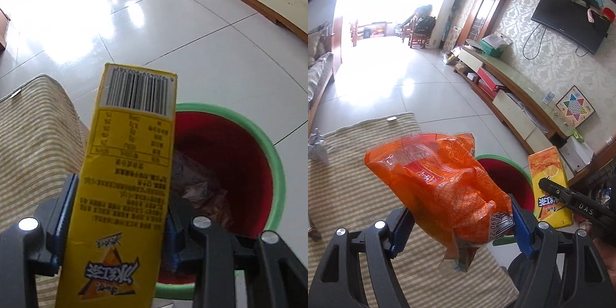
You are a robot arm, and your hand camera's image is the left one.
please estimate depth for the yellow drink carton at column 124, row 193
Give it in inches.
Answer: 3.5
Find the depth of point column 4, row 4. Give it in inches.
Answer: 71.1
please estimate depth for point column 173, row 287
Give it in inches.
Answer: 8.4
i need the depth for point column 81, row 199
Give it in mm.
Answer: 85
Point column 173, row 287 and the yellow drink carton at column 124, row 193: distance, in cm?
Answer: 17.9
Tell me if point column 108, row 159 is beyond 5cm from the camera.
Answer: Yes
